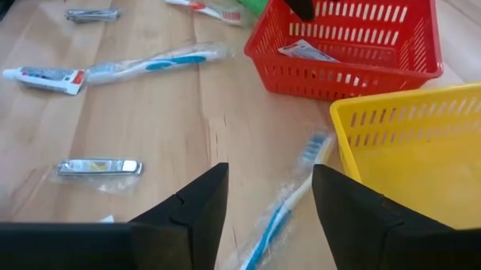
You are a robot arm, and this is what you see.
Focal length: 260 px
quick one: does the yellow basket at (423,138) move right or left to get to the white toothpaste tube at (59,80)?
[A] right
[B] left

B

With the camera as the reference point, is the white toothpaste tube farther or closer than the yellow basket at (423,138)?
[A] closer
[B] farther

B

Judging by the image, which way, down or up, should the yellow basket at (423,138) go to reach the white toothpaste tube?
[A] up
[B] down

A

